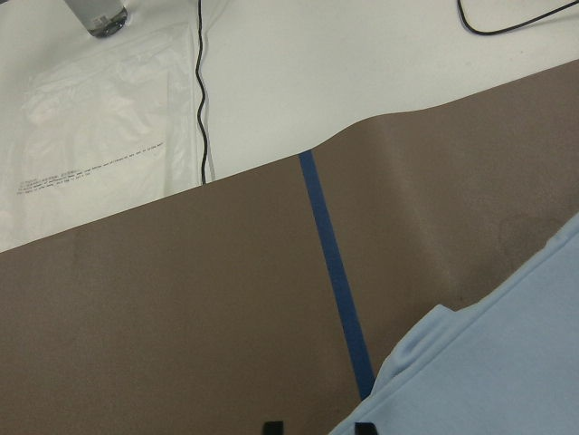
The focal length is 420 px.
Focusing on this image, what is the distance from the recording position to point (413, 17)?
0.501 metres

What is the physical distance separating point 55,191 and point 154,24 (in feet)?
0.982

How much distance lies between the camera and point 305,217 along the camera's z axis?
28.4 cm

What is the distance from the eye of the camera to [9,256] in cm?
34.4

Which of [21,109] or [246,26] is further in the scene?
[21,109]

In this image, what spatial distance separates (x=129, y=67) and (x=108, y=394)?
0.489m

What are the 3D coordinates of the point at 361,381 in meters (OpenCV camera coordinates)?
(0.039, 0.087, 0.227)

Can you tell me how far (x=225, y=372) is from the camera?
9.83 inches

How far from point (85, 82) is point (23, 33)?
0.840ft

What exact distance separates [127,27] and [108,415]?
601mm

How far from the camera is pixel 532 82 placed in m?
0.284

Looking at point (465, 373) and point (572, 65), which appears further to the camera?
point (572, 65)

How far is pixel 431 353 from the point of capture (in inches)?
8.30

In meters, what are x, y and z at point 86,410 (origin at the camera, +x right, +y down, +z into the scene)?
(-0.127, 0.119, 0.263)

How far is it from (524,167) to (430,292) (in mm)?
99

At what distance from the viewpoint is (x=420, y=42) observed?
0.480 m

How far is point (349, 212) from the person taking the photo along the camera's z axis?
276mm

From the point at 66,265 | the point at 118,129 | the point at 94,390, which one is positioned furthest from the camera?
the point at 118,129

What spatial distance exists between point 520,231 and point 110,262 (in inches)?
10.85

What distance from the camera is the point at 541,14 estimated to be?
17.78 inches

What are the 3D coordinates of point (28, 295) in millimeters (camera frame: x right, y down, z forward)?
(-199, 58, 319)

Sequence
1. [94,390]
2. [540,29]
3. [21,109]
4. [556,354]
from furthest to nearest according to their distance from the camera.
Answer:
1. [21,109]
2. [540,29]
3. [94,390]
4. [556,354]
